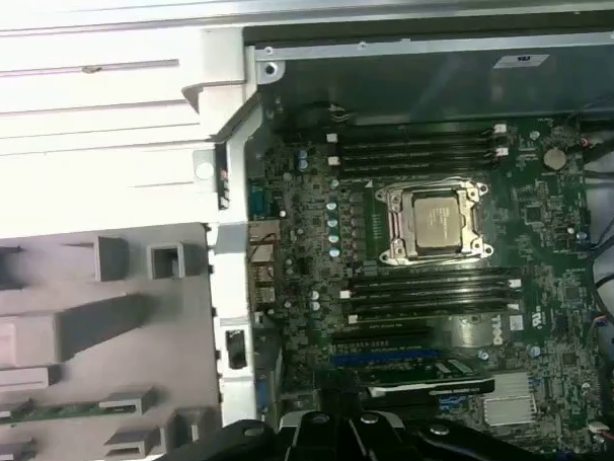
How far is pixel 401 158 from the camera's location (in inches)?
14.21

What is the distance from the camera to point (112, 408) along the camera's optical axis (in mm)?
344

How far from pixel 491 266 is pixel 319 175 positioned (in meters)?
0.17

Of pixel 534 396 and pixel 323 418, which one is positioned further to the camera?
pixel 534 396

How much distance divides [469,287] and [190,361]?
10.21 inches

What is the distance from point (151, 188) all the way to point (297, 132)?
146mm

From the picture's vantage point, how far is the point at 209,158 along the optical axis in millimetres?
225

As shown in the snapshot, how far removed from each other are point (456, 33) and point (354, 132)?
0.497 ft

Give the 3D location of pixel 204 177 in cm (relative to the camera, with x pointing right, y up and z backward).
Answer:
(-5.7, 2.9, -22.4)

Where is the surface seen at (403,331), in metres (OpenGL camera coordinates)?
(0.086, -0.090, -0.353)

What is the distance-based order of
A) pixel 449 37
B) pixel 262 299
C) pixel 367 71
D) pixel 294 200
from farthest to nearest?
pixel 294 200
pixel 262 299
pixel 367 71
pixel 449 37

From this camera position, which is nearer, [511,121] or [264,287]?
[264,287]

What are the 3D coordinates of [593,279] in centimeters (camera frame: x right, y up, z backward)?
(26.0, -4.4, -35.7)

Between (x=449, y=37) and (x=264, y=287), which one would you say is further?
(x=264, y=287)

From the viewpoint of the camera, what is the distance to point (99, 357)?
36.0cm

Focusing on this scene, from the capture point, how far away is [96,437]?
0.36m

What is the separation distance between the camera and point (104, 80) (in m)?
0.38

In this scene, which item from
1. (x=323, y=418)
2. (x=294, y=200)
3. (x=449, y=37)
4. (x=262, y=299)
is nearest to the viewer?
(x=323, y=418)

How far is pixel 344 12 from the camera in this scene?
0.38 meters

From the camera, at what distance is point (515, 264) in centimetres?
35.7

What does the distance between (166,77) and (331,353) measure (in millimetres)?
298

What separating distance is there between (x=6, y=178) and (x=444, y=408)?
454mm

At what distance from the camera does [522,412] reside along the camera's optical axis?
34.1 cm
